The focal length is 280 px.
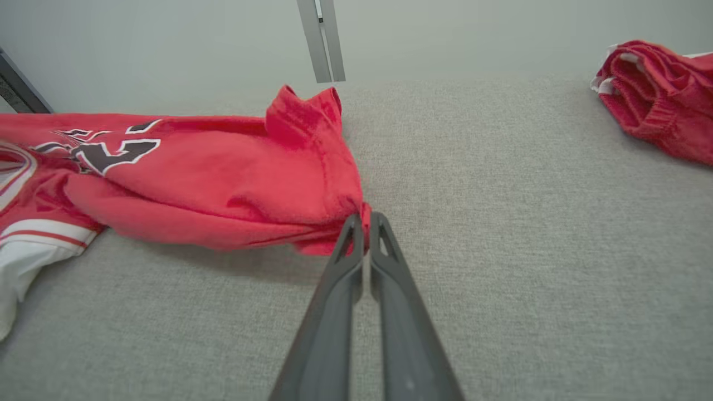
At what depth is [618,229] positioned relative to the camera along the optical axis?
0.156 m

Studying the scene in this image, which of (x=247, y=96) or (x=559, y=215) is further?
(x=247, y=96)

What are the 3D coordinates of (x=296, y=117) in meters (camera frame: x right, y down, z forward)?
(-0.041, -0.057, 0.191)

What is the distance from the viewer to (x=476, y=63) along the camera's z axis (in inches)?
24.52

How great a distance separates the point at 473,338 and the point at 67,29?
1137 millimetres

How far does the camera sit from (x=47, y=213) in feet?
0.602

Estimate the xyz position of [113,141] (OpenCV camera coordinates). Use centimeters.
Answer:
(-18.5, -4.4, 20.5)

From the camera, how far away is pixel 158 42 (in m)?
0.691

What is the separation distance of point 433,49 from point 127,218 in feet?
2.150

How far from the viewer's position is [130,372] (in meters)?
0.144

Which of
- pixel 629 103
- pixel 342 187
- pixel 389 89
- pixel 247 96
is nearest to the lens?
pixel 342 187

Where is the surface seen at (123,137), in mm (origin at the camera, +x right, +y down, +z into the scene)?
(-181, -48, 210)

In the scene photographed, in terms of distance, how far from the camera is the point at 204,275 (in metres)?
0.175

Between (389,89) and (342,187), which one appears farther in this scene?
(389,89)

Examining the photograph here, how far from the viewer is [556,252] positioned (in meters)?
0.152

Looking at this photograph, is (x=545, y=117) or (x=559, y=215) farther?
(x=545, y=117)

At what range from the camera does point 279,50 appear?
2.199 ft

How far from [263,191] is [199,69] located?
772mm

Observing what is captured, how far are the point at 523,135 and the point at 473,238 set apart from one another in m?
0.125

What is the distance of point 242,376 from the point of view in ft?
0.444

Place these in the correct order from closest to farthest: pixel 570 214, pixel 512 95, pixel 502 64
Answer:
1. pixel 570 214
2. pixel 512 95
3. pixel 502 64

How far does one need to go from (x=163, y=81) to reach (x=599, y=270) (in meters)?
0.992

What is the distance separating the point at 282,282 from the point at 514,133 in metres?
0.221
